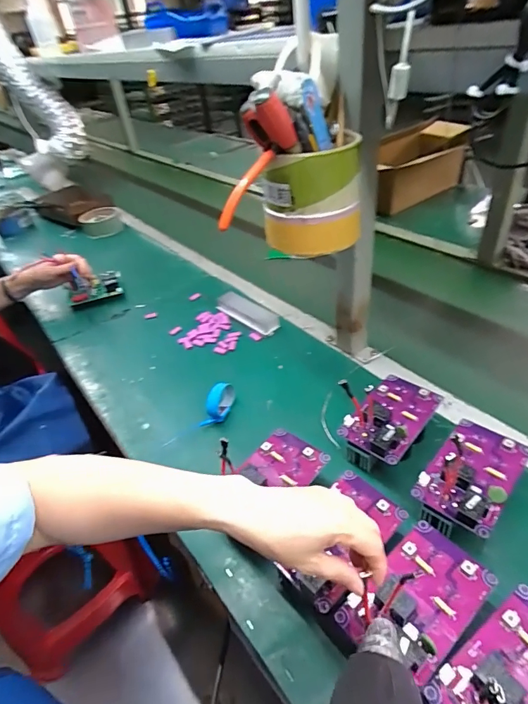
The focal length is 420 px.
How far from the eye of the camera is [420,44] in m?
0.446

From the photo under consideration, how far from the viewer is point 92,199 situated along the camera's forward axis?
1300mm

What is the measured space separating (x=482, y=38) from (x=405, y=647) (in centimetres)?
58.0

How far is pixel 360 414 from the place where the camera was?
547mm

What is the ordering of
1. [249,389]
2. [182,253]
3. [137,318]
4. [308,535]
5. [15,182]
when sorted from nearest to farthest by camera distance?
[308,535] → [249,389] → [137,318] → [182,253] → [15,182]

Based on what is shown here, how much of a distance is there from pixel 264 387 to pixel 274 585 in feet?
1.014

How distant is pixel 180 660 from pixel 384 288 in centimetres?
103.1

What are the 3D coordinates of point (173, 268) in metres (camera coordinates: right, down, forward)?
(-0.230, -0.213, 1.062)

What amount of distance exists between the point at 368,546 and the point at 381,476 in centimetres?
27.4

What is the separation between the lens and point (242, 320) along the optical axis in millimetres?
835

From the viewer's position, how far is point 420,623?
0.370m

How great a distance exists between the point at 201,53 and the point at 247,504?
765mm

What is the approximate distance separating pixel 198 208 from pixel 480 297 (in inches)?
33.44

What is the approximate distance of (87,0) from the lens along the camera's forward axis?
3.234ft

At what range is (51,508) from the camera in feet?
1.049

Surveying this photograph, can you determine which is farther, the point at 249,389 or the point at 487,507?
the point at 249,389

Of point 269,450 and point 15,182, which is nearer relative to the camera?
point 269,450

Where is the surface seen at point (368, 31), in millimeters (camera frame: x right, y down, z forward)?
(111, -342, 446)

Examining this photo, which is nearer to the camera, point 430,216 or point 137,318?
point 137,318

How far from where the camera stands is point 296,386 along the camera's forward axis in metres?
0.696

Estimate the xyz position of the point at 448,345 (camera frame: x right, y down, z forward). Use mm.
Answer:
(327, -11, 740)

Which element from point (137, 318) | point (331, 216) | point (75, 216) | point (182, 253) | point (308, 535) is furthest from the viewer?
point (75, 216)

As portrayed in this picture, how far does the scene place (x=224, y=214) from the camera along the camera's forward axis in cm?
44.8
